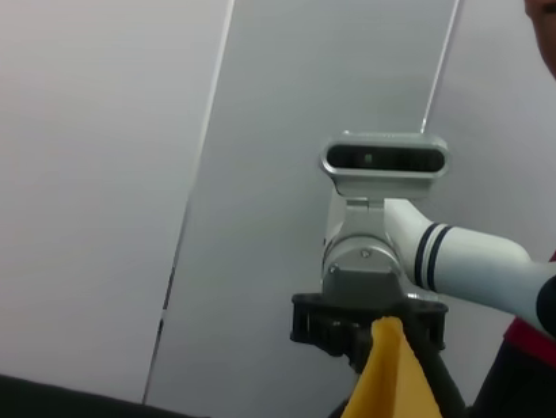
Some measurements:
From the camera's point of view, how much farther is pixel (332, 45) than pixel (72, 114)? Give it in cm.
~55 centimeters.
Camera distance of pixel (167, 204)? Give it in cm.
~88 centimeters.
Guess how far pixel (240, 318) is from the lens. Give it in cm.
~145 centimeters.
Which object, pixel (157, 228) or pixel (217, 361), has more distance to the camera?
Pixel (217, 361).
